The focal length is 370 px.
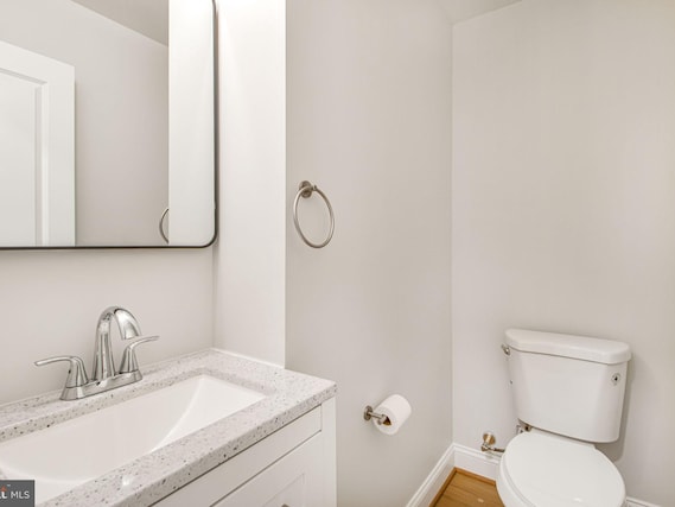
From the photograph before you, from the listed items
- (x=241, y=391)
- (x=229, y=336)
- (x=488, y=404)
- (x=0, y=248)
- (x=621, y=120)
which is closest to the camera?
(x=0, y=248)

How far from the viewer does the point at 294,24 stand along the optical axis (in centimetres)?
94

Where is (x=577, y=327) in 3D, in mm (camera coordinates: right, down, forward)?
(1094, 337, 1687)

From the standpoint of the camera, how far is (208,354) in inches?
41.0

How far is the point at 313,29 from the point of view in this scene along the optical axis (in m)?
1.00

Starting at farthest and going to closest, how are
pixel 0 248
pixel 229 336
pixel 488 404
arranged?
pixel 488 404 > pixel 229 336 > pixel 0 248

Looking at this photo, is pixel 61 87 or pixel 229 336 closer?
pixel 61 87

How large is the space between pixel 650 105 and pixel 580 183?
0.39 m

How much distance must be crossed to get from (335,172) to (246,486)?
819mm

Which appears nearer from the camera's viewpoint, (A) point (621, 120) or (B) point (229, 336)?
(B) point (229, 336)

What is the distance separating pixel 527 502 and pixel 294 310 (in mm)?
957

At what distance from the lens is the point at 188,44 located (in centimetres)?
101

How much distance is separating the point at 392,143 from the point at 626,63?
1123 millimetres

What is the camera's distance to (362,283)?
1234mm

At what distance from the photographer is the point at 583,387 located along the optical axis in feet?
4.86

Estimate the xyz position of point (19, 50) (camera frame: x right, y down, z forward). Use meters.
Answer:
(-0.64, -0.41, 0.72)

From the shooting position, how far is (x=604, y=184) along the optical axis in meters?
1.63

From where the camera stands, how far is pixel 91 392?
2.47 ft

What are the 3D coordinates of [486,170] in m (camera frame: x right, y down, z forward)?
(0.77, -0.43, 1.91)

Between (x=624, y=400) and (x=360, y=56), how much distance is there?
1782 millimetres

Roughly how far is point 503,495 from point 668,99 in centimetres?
167

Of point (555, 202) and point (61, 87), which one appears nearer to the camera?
point (61, 87)

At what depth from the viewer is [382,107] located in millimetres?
1344
